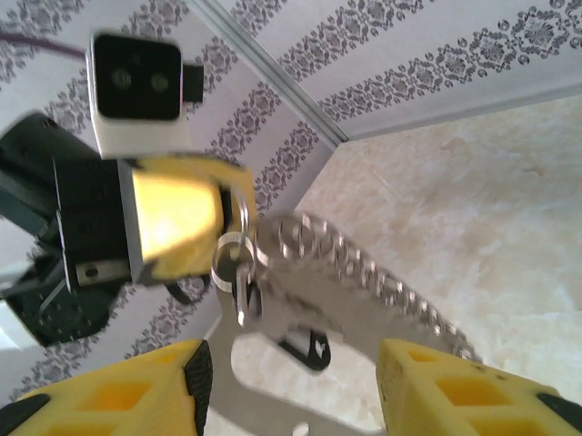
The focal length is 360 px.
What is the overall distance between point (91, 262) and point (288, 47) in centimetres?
68.5

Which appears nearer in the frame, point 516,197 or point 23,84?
point 516,197

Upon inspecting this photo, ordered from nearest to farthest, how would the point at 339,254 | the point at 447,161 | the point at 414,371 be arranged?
the point at 414,371
the point at 339,254
the point at 447,161

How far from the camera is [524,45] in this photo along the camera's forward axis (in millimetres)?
446

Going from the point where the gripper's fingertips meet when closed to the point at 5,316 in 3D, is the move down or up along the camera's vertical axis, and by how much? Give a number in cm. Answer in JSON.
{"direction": "down", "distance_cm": 3.4}

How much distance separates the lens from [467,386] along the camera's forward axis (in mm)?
71

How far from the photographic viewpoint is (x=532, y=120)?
0.444m

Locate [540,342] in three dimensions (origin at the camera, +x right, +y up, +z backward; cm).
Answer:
(20.3, -9.9, -28.8)

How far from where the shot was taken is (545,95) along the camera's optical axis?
470 millimetres

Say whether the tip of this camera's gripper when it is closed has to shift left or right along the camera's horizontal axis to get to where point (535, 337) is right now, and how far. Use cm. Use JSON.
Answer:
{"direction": "right", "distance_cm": 20.2}

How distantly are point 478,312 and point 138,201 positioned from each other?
1.091 ft

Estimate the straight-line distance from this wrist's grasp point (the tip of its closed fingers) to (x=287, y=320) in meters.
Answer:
0.036

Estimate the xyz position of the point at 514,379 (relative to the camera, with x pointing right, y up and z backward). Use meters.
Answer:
(0.043, -0.031, -0.069)

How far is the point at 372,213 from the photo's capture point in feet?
1.919

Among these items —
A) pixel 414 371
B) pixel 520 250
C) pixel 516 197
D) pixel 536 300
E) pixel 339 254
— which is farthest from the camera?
pixel 516 197

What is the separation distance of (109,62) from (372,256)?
42.0 cm

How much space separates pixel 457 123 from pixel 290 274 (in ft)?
1.757

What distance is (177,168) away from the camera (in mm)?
151

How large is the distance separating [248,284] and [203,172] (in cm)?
5.7

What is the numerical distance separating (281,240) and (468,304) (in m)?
0.303

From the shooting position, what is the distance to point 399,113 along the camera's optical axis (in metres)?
0.703

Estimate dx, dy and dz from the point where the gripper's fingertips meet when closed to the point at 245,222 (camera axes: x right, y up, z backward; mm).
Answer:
(-17, 35, -38)

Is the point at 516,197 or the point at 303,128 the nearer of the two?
the point at 516,197

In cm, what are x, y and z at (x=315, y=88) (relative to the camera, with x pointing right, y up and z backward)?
(5.4, 30.2, -80.8)

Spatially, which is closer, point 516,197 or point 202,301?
point 516,197

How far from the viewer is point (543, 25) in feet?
1.359

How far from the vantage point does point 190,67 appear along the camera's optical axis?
0.644 feet
